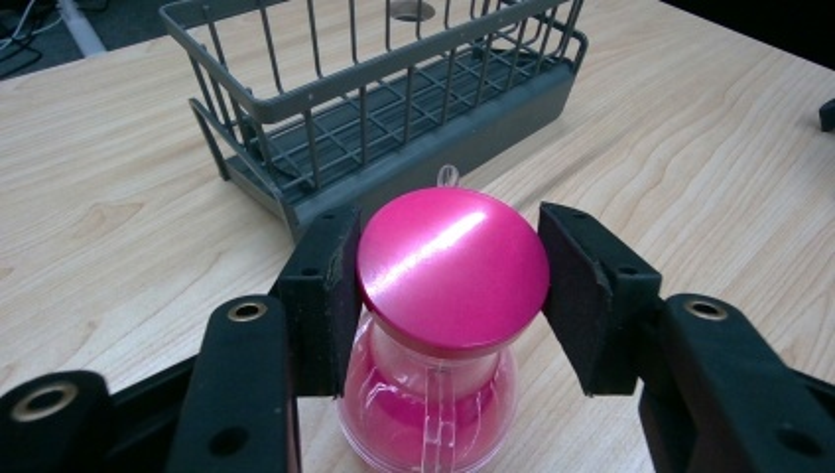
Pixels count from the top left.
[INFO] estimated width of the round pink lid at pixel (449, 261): 41 mm
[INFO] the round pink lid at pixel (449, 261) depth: 91 mm
